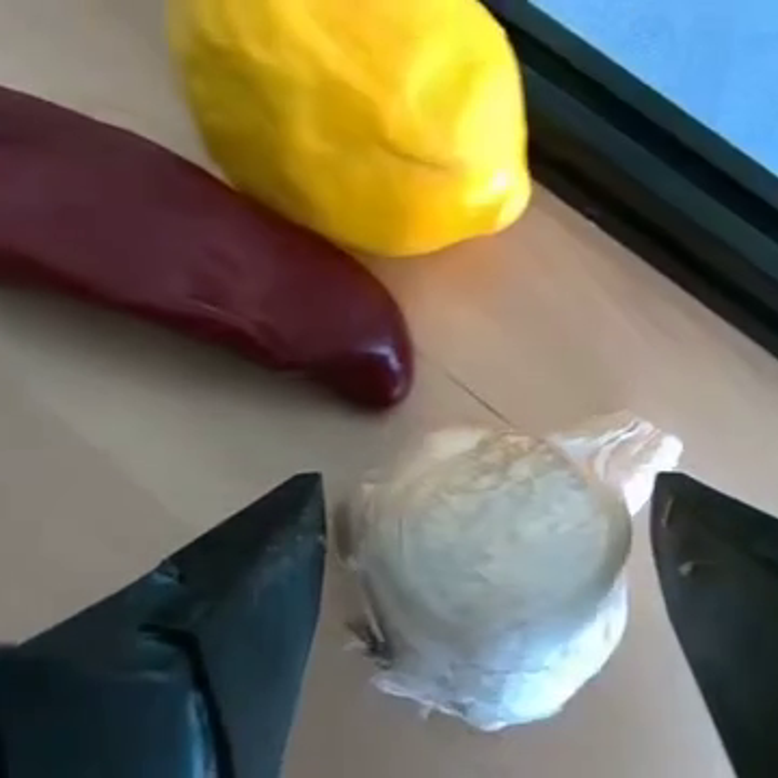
From the wrist camera, does the dark red chili seen at 57,206 show up left or right of the gripper?
Measured against the claw, the dark red chili seen at 57,206 lies left.

If the end effector wanted to touch the yellow lemon seen at 355,109, how should it shift along each of its own axes?
Expressed in the hand's own frame, the displacement to the yellow lemon seen at 355,109 is 2.0 cm left, 5.8 cm up and 1.7 cm forward.

Up or down, in the image from the gripper's camera, to point the fingers at the dark red chili seen at 57,206?
In the wrist camera image, pointing straight at the dark red chili seen at 57,206 requires the gripper to move up.

How much does the wrist need to advance for the fingertips to be even with the dark red chili seen at 57,206?
In the gripper's forward direction, the gap from the tips to the dark red chili seen at 57,206 measures 1.8 cm.

